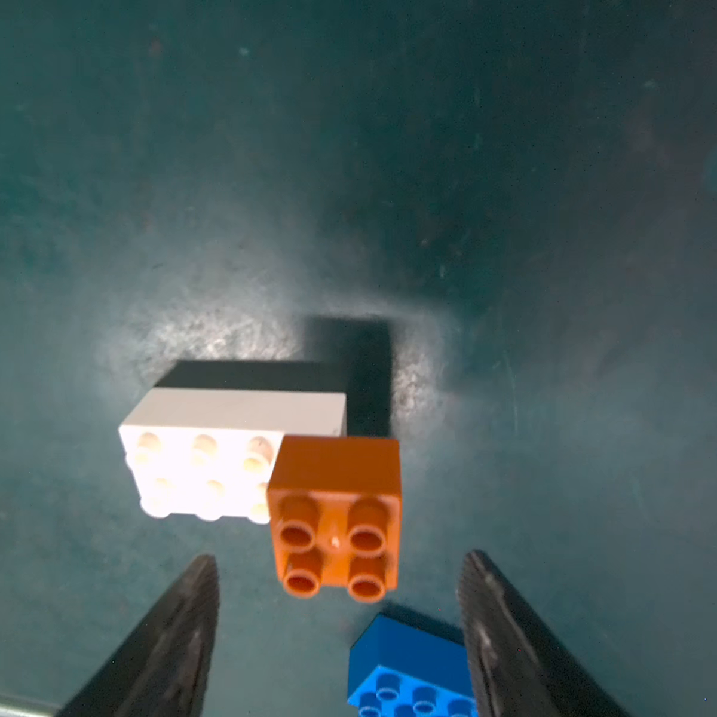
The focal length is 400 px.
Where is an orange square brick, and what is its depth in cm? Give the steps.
Location: (334, 484)
Edges: (271, 518), (400, 520)
Span in the image = √((400 − 271)² + (520 − 518)²) = 129 px
True span ≈ 3.1 cm
Depth = focal length × true span / span in the image = 400 × 3.1 / 129 = 9.6 cm
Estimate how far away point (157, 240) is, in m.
0.11
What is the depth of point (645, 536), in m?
0.14
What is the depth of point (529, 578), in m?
0.16
